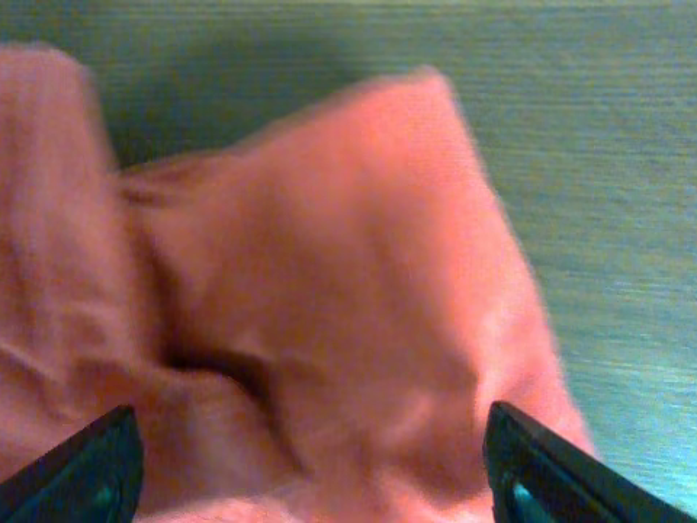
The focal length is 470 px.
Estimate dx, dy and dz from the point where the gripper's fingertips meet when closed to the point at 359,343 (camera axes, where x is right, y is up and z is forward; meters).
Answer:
(0.010, 0.011, 0.036)

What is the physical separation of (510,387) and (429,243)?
0.044 metres

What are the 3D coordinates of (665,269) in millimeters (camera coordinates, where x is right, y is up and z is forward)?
(83, -2, 128)

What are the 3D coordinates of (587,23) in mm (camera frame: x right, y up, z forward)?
(65, 65, 133)

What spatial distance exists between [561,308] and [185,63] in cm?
13.7

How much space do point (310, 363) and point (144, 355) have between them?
0.048 meters

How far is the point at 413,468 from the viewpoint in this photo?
12.6 cm

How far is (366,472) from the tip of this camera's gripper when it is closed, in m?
0.042

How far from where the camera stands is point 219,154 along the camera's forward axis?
14.8 cm

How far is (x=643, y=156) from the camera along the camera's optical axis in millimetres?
130

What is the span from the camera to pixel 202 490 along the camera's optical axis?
119 mm

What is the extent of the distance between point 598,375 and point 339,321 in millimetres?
71

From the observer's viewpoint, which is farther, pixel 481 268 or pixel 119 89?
pixel 119 89

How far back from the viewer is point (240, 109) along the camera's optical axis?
5.82 inches

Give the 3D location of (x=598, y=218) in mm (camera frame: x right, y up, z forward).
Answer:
(67, 12, 131)

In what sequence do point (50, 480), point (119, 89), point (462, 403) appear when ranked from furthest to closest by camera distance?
1. point (119, 89)
2. point (462, 403)
3. point (50, 480)

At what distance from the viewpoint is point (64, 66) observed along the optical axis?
0.484ft

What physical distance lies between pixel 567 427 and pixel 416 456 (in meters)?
0.041

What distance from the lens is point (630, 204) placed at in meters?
0.130

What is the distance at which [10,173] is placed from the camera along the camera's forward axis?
14.3 cm

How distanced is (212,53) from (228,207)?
0.054 metres

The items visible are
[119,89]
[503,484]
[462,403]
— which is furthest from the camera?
[119,89]

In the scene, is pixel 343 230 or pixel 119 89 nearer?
pixel 343 230

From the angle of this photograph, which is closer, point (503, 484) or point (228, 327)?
point (503, 484)

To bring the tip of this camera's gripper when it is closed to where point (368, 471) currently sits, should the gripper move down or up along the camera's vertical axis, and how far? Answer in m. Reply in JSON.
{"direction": "down", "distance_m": 0.023}

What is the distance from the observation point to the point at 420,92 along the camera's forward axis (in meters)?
0.136

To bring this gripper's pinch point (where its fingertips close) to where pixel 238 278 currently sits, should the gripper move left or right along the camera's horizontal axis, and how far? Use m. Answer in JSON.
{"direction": "left", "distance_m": 0.025}
